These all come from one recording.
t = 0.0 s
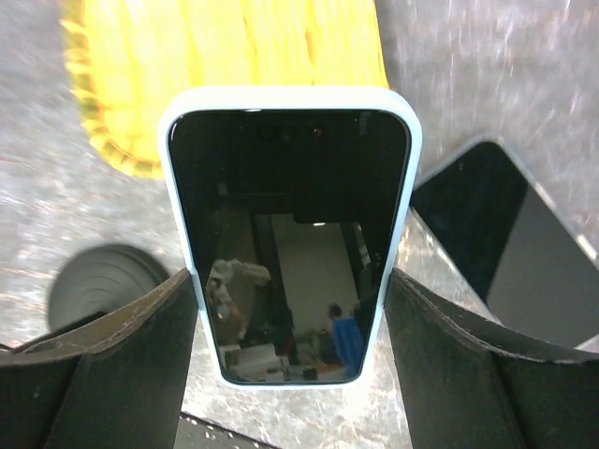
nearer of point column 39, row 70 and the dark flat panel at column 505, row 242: The dark flat panel at column 505, row 242
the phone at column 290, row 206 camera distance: 0.117 m
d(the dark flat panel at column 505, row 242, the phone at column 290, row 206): 0.183 m
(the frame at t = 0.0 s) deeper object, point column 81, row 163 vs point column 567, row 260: Point column 81, row 163
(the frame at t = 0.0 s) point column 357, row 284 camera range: 0.137 m
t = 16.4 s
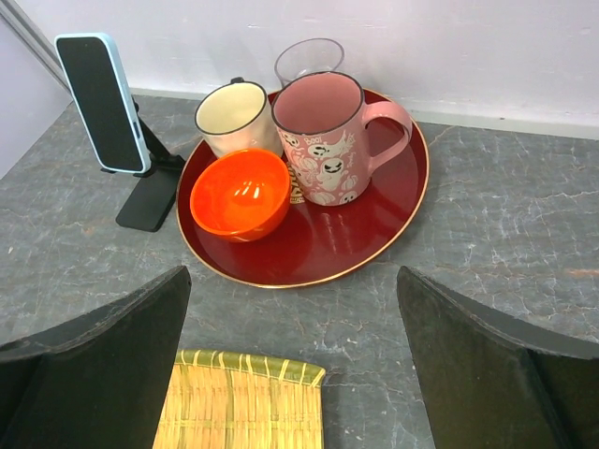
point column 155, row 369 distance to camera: 0.114 m
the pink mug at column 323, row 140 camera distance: 0.323 m
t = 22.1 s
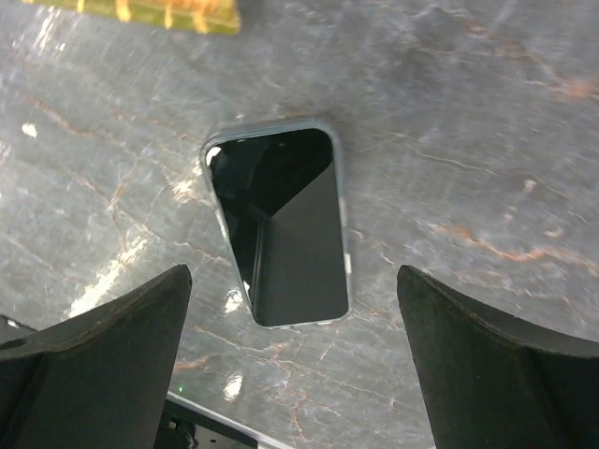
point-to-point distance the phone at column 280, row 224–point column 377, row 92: 0.092 m
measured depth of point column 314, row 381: 0.324 m
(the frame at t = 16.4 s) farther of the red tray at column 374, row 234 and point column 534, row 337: The red tray at column 374, row 234
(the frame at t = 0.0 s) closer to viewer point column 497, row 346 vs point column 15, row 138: Point column 497, row 346
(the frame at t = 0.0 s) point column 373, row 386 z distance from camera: 0.267 m
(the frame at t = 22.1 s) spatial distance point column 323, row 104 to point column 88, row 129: 0.126 m
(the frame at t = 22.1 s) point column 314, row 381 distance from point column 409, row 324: 0.216 m
